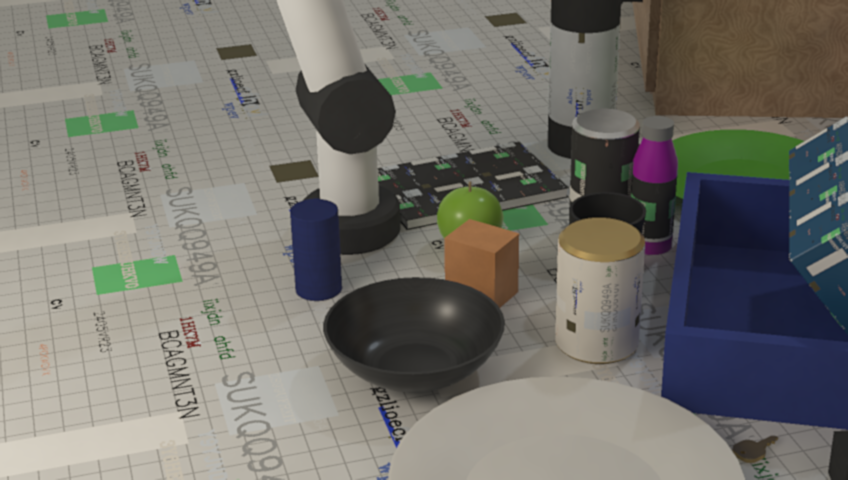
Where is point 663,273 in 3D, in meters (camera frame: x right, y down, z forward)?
(0.231, 0.032, 1.423)

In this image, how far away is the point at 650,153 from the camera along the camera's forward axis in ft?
4.62

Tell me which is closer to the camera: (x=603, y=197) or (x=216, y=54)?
(x=603, y=197)

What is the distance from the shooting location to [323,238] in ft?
4.46

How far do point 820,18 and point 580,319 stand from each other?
609 millimetres

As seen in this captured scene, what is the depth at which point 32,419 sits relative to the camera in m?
1.23

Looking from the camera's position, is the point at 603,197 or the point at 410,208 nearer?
the point at 603,197

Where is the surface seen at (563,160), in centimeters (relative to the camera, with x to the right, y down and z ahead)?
(15.6, -8.9, 164.6)

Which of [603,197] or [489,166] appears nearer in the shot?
[603,197]

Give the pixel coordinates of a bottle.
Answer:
(656, 182)

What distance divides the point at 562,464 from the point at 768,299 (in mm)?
325

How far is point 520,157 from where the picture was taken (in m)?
1.63

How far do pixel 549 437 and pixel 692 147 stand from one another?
0.56 meters

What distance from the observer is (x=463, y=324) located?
1314 mm

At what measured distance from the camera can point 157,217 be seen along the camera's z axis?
5.063 ft

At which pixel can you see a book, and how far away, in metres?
(477,166), 1.609 metres

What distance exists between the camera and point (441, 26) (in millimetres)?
2021

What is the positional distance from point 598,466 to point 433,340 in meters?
0.23

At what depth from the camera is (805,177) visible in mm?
1308
